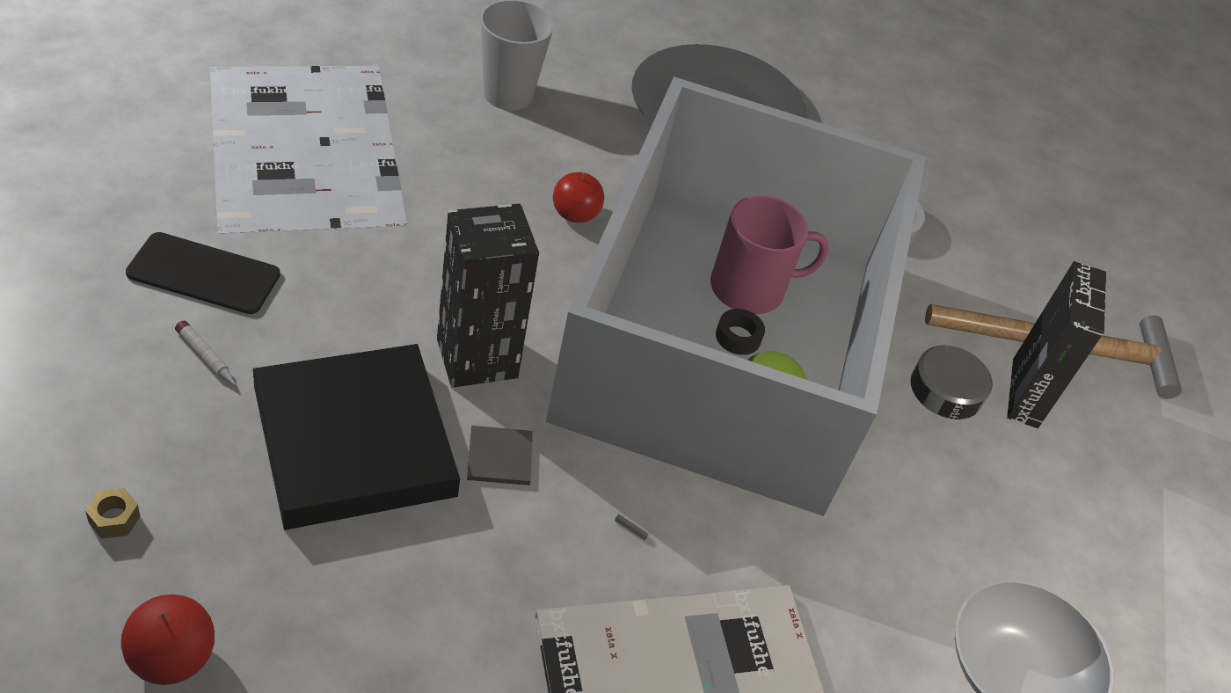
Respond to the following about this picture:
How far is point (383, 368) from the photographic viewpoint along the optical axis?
1272 mm

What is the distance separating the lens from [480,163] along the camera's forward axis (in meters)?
1.55

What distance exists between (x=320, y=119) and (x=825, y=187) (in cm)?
62.1

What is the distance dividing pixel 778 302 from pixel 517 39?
0.49 meters

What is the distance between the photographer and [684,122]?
1.47 metres

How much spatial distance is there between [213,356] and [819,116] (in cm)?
88.2

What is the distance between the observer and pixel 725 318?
141.1 centimetres

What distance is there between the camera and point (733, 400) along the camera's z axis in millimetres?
1197

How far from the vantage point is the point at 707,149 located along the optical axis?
4.867ft

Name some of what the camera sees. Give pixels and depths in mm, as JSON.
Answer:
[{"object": "hammer", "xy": [1106, 346], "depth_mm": 1484}]

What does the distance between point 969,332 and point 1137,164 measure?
19.01 inches

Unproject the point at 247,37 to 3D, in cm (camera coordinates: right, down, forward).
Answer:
(-47.7, -40.0, 163.1)

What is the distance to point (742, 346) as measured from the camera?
139.3cm

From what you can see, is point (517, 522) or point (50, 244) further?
point (50, 244)

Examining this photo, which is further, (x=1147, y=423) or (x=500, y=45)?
(x=500, y=45)

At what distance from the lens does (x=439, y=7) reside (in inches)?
68.58

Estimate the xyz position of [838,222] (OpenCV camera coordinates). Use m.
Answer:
(0.267, -0.148, 1.506)

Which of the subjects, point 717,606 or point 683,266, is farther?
point 683,266
